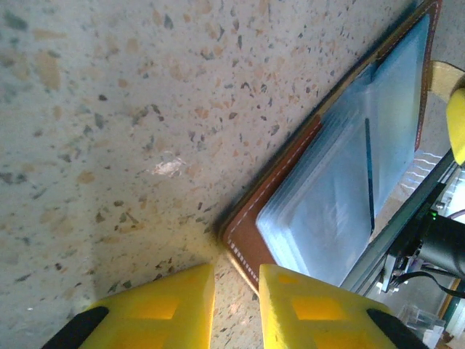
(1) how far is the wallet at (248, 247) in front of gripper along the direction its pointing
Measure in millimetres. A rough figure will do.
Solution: 5 millimetres
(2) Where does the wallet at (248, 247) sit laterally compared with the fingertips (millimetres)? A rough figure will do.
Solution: right by 4 millimetres
